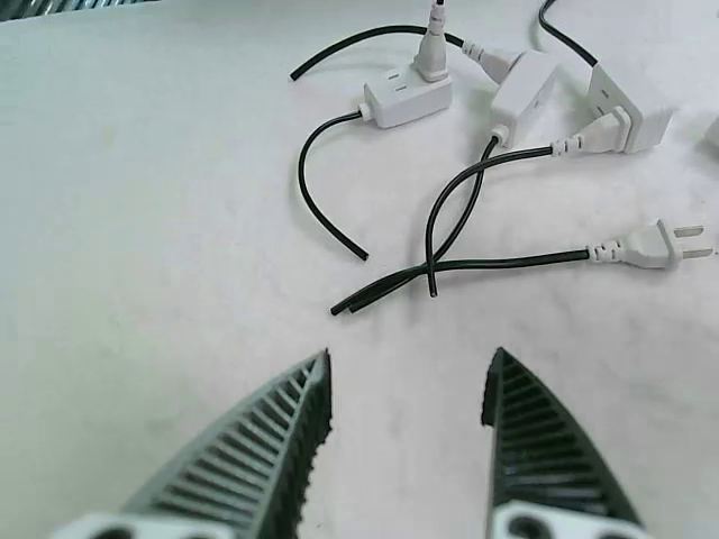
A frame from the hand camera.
Query: how far is it pixel (508, 347) to the loose white plug at (654, 240)
A rough figure will do.
Result: ~9 centimetres.
Query: what is distance of the loose white plug at (654, 240) to the camera
A rough figure will do.
Result: ~24 centimetres.
Query: How far do you reckon pixel (615, 113) is from pixel (413, 128)? A rough figure will do.
Result: ~11 centimetres.
Query: Estimate depth: pixel (413, 128). A rough figure will do.
Result: ~31 centimetres.
Query: Which is farther away in this picture, pixel (376, 429) or pixel (502, 110)?
Result: Pixel (502, 110).
Query: Okay, pixel (314, 399) versus pixel (508, 347): which one's closer to the camera?
Result: Pixel (314, 399).
